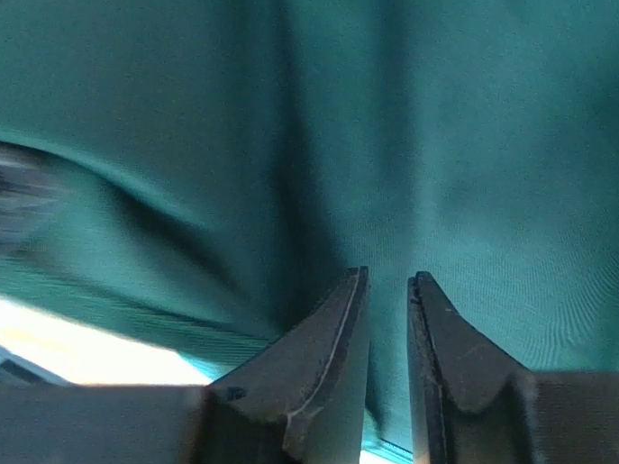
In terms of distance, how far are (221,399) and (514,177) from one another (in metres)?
0.123

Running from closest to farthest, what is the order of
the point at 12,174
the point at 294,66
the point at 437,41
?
the point at 12,174 → the point at 437,41 → the point at 294,66

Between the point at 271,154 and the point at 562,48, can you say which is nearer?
the point at 562,48

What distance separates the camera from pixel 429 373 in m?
0.082

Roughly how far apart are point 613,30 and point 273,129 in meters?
0.093

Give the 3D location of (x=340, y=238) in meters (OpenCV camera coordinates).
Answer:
(0.010, 0.002, 0.186)

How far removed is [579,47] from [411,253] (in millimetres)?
79

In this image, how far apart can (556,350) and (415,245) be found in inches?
2.07

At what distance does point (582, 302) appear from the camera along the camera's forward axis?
0.154m

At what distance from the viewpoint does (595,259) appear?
145mm

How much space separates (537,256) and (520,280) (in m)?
0.010

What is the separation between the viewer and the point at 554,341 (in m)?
0.166

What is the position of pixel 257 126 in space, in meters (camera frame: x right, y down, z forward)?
(-0.014, -0.030, 0.167)

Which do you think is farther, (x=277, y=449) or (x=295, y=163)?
(x=295, y=163)

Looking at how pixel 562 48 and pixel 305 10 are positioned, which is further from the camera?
pixel 305 10

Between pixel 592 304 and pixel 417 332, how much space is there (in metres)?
0.079

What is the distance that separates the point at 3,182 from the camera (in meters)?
0.102

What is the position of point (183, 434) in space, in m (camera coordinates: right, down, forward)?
(-0.007, 0.012, 0.035)

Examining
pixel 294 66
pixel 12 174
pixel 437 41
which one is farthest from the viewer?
pixel 294 66

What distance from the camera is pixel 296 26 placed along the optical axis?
154 millimetres

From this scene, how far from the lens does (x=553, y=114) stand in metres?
0.132

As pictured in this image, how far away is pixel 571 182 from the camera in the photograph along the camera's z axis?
138mm

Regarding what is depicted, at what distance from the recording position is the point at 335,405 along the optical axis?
3.16 inches
